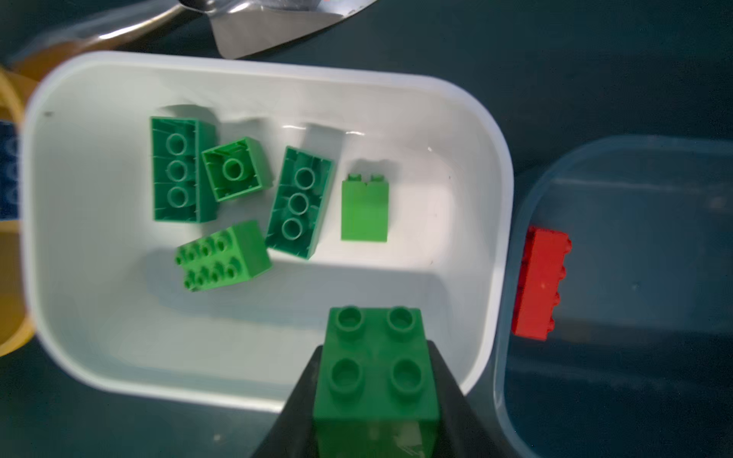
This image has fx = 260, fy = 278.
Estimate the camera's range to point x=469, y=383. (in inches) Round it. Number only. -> 5
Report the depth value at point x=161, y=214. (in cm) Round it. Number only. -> 17
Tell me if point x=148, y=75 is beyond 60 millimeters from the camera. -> yes
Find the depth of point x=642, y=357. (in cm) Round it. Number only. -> 19
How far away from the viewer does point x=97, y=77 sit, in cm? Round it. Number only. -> 13
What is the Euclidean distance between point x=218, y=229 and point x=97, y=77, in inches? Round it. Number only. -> 4
